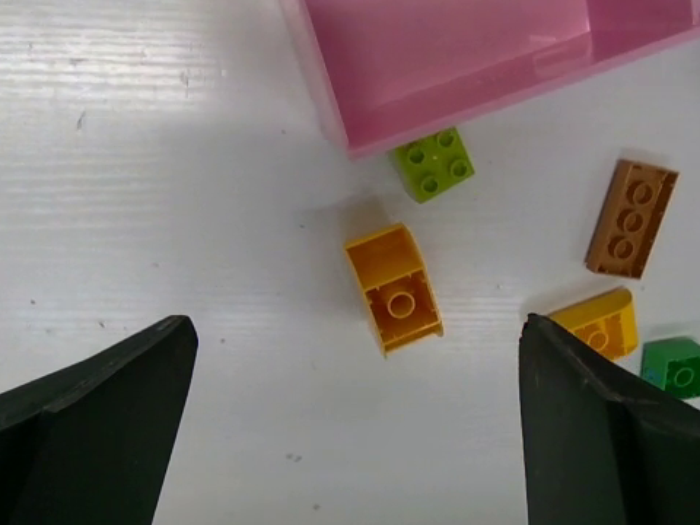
Is the width of the orange-yellow lego seen at [388, 266] over 1.5 centimeters? Write 1 for yes and 0 for no.
1
With respect to the orange-yellow lego seen at [388, 266], is the brown lego seen at [640, 188] on the right or the left as seen in the photo?
Right
From the camera's view, to reach the brown lego seen at [640, 188], which way must the lime green lego seen at [433, 164] travel horizontally?
Right
In this photo, which way must the orange-yellow lego seen at [388, 266] travel vertically to reach the lime green lego seen at [433, 164]: up or down?
Up
